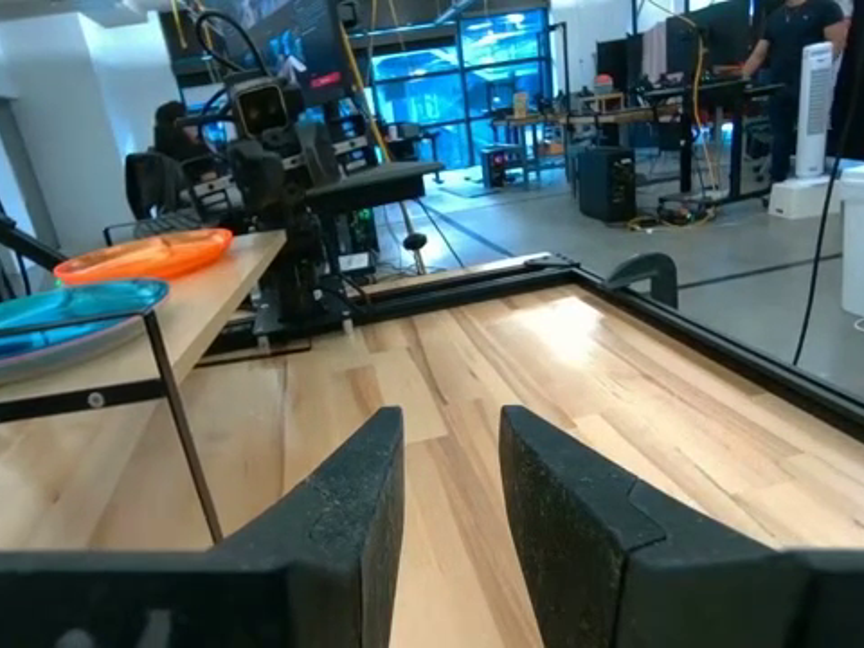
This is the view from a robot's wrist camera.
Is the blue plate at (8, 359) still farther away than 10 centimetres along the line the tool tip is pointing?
yes
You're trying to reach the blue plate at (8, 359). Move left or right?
left
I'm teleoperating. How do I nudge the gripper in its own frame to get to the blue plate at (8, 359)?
left 20.5 centimetres; down 5.9 centimetres; forward 16.4 centimetres
